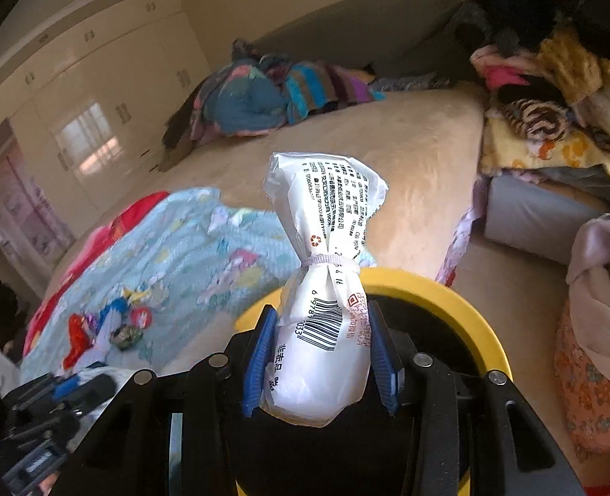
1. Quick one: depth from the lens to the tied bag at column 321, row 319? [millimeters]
104 millimeters
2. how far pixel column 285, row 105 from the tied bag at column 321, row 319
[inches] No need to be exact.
44 inches
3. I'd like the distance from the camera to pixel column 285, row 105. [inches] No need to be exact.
39 inches
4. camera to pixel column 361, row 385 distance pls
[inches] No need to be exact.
4 inches
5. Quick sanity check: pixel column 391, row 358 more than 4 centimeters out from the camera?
yes
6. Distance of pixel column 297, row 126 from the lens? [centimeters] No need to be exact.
93 centimeters
